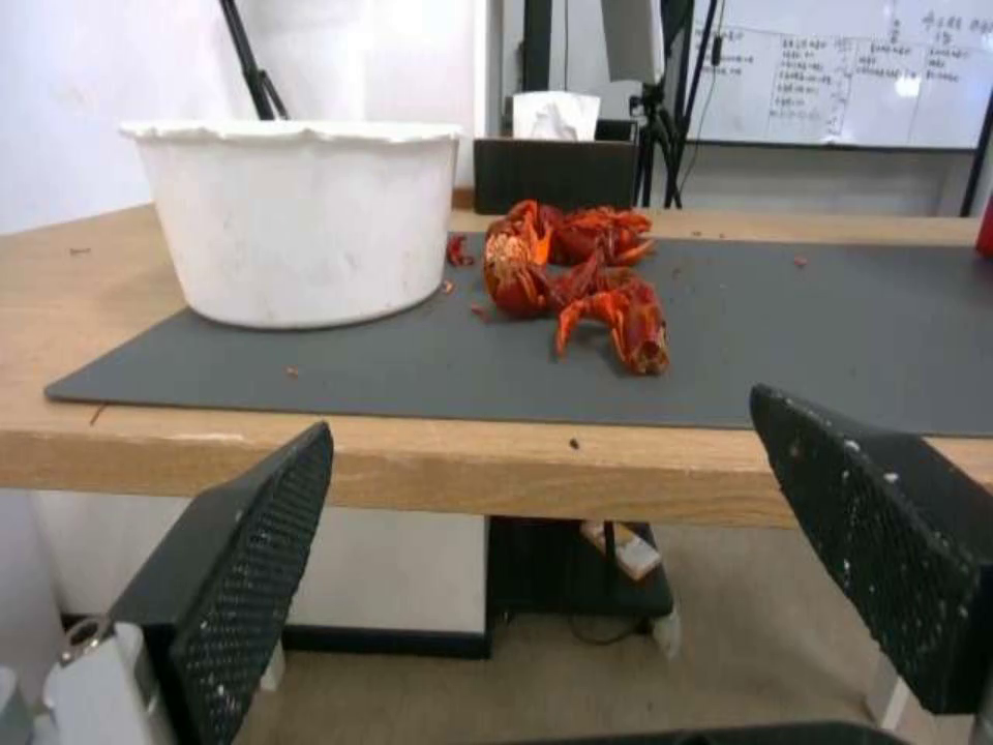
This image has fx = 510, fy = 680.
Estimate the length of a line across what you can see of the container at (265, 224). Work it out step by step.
Real size: about 18.0 cm
Edges: (161, 224), (447, 224)
Size in the image = 447 - 161 = 286 px
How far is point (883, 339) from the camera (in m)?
0.323
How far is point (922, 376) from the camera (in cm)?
27.8
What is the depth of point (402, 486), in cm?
21.3
